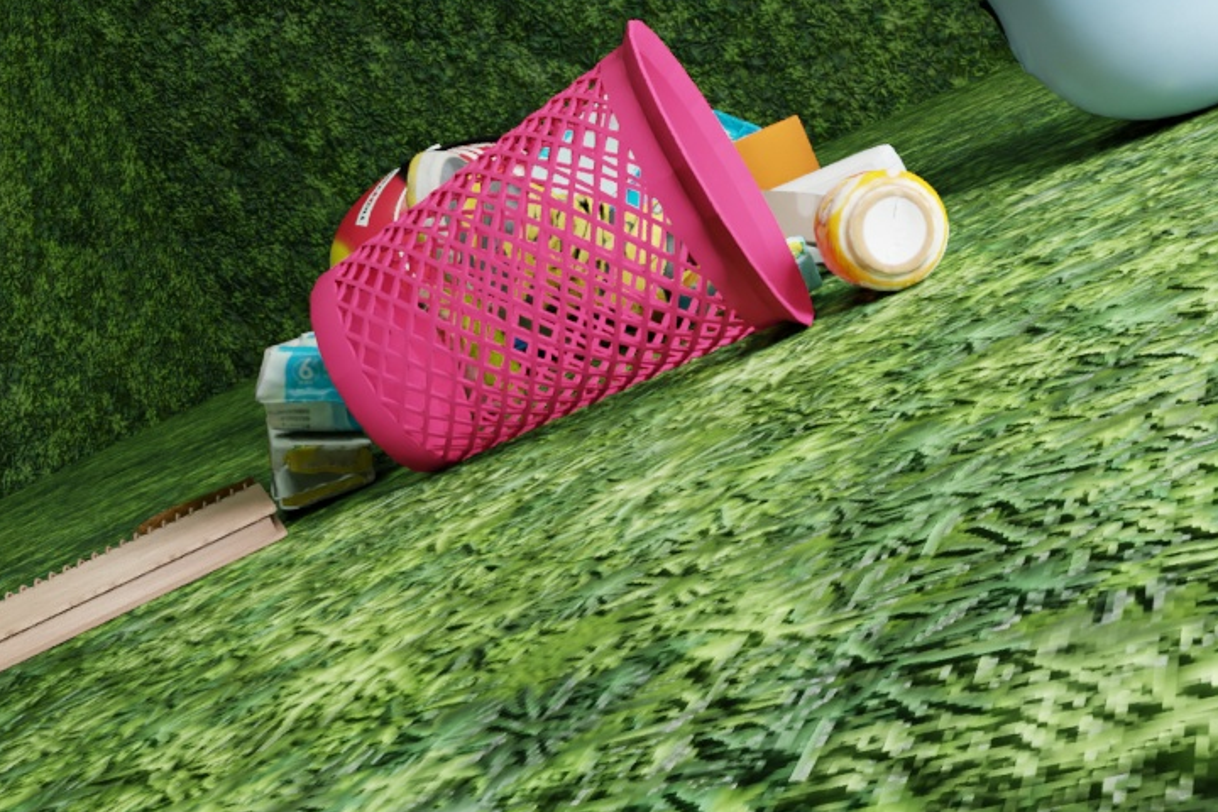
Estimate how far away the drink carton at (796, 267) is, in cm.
95.2
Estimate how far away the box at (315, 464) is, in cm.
101.8
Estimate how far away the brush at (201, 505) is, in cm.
109.6
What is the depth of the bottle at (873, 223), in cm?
82.8
